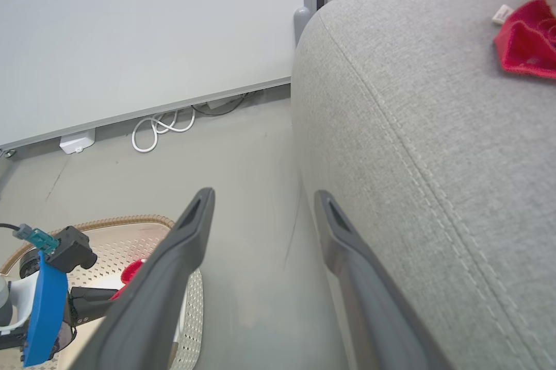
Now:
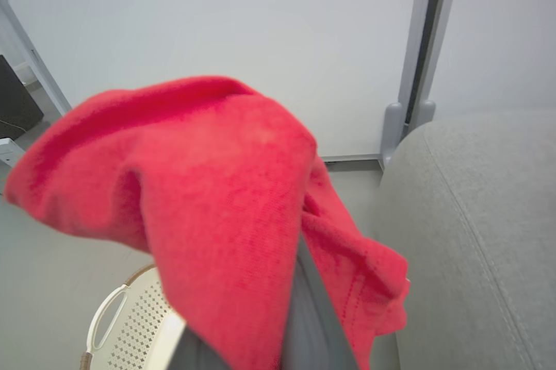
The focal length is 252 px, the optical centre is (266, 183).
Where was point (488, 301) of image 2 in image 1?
[393, 166]
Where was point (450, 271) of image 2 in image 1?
[351, 148]
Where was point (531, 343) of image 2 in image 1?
[451, 201]
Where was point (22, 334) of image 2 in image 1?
out of view
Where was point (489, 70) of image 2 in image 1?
out of view
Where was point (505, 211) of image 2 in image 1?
[406, 58]
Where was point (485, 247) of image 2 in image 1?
[385, 104]
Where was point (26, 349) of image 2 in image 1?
out of view
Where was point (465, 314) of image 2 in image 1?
[369, 192]
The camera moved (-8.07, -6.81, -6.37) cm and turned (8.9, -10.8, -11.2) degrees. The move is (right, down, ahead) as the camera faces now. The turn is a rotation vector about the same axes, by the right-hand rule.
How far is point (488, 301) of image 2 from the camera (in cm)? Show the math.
In image 1: (393, 166)
Lens distortion: too large to triangulate
Depth ≈ 19.8 cm
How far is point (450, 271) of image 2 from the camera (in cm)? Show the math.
In image 1: (351, 148)
Lens distortion: too large to triangulate
Depth ≈ 24.1 cm
